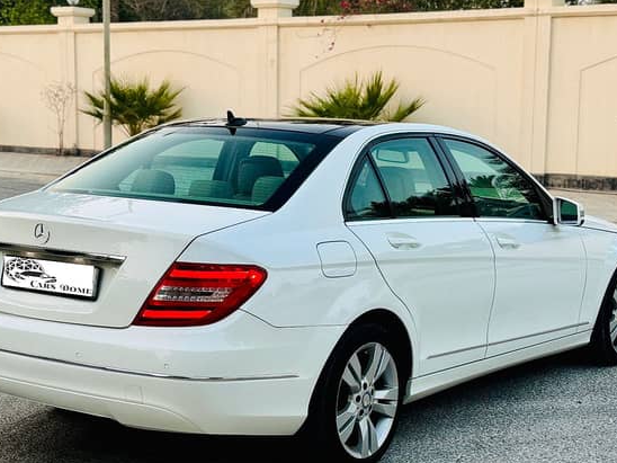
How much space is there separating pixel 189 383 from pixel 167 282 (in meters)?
0.40

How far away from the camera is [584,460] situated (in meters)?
5.12

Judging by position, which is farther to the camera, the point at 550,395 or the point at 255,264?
the point at 550,395

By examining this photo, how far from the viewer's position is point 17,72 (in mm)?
27022

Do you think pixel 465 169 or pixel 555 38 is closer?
pixel 465 169

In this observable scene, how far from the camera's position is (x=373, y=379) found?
4903 millimetres

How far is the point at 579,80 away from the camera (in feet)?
64.1

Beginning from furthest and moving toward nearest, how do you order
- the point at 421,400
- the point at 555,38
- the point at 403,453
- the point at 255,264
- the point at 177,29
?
the point at 177,29 > the point at 555,38 > the point at 421,400 > the point at 403,453 > the point at 255,264

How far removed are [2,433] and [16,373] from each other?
98 centimetres

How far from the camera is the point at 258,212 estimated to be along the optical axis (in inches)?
184

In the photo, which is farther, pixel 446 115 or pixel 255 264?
pixel 446 115

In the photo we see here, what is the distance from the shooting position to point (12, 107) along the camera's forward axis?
89.3ft

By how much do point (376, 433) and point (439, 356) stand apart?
0.57 metres

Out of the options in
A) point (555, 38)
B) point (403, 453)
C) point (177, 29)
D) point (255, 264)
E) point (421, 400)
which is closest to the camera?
point (255, 264)

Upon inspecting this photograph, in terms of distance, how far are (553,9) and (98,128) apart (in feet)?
36.2

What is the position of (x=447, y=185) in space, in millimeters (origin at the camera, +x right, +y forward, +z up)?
(706, 5668, 234)

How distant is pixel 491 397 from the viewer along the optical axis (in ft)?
20.5

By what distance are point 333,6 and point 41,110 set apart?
744 cm

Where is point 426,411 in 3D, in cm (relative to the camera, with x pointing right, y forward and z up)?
(62, 590, -96)

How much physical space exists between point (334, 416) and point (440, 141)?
1.79 meters

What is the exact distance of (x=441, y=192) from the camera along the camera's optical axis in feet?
18.4

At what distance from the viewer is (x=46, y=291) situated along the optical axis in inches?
179

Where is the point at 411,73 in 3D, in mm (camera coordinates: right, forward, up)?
(1971, 21390, 3016)
